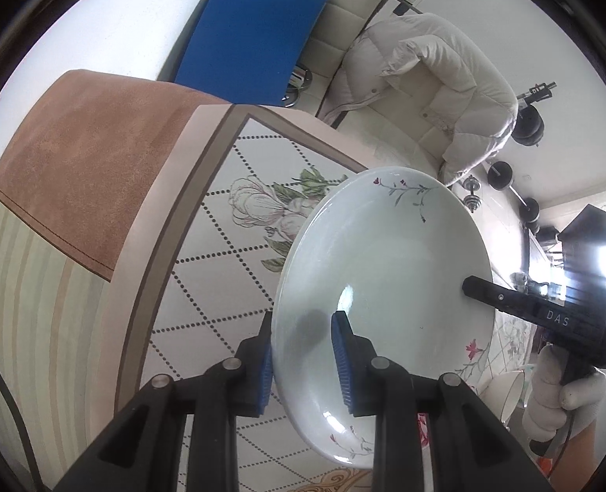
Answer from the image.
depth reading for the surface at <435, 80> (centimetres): 49
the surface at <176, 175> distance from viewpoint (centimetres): 20
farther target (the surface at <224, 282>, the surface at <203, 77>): surface at <203, 77>
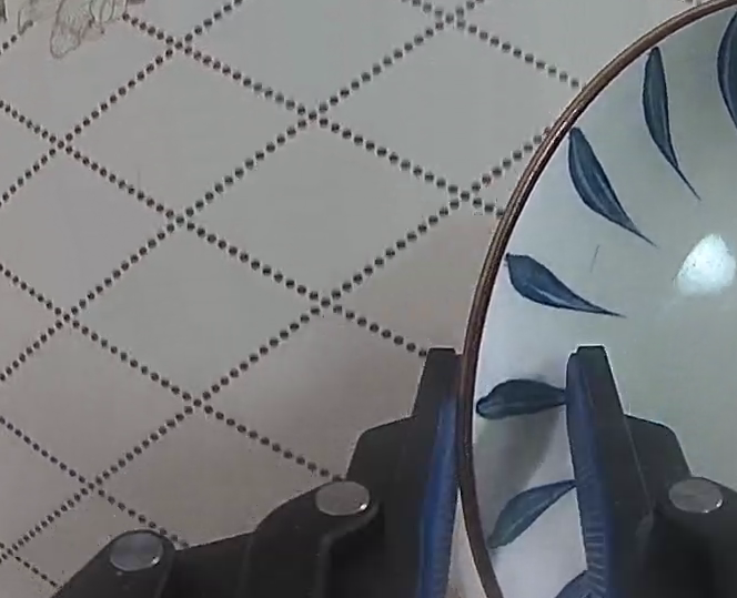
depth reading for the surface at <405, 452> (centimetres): 9
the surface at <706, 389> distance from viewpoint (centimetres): 13
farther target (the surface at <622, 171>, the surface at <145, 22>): surface at <145, 22>
